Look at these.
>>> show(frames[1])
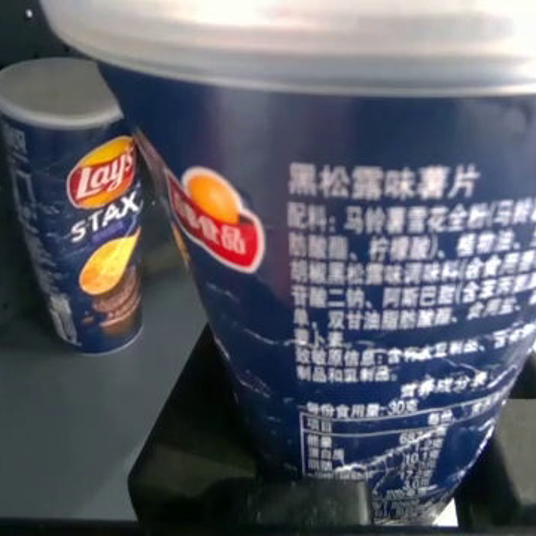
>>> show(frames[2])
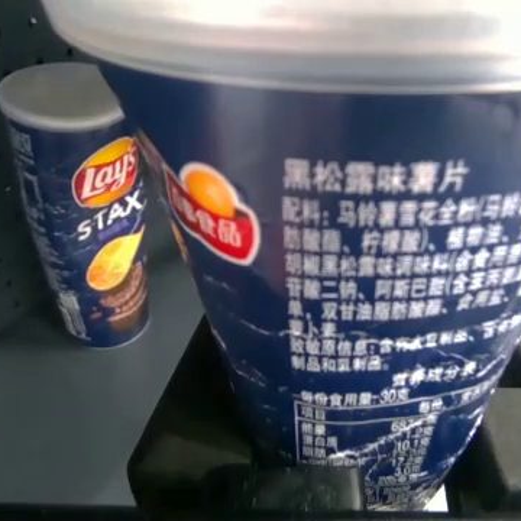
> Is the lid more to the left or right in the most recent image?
left
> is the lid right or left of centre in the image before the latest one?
left
